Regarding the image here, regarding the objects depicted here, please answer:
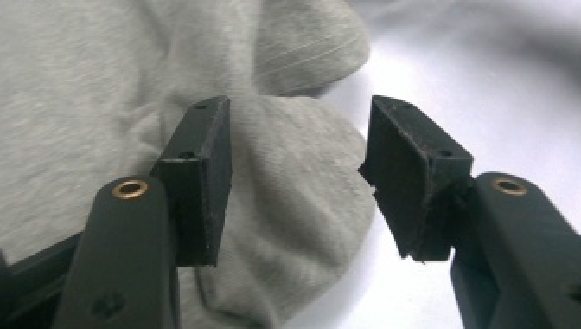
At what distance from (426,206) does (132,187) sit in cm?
6.1

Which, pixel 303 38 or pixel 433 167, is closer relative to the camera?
pixel 433 167

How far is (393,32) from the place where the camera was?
0.24m

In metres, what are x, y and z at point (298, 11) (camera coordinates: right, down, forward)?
(0.003, -0.070, 0.169)

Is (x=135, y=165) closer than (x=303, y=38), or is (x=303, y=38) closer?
(x=135, y=165)

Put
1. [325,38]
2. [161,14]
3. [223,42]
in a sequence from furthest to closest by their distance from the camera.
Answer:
[161,14], [325,38], [223,42]

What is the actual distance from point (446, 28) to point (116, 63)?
0.693 feet

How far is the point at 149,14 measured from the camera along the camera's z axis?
0.20 m

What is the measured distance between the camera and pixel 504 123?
220mm

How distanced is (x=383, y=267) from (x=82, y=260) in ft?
0.41

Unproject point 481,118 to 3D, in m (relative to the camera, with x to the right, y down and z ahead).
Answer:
(0.110, -0.027, 0.217)

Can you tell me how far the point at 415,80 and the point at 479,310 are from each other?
172mm

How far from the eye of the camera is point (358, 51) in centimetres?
17.9

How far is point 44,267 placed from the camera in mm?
65

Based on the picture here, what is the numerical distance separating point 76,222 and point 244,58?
0.09 m

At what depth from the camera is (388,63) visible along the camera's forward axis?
0.22m

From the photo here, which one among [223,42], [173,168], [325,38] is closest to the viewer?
[173,168]

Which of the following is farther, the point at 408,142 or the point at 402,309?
the point at 402,309

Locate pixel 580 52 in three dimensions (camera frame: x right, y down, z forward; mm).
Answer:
(215, -83, 279)

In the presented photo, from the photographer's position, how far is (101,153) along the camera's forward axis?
0.495 ft

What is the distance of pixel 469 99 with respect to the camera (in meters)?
0.22

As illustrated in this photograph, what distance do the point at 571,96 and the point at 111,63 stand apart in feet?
0.92

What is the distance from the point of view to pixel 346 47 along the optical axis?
0.571 feet
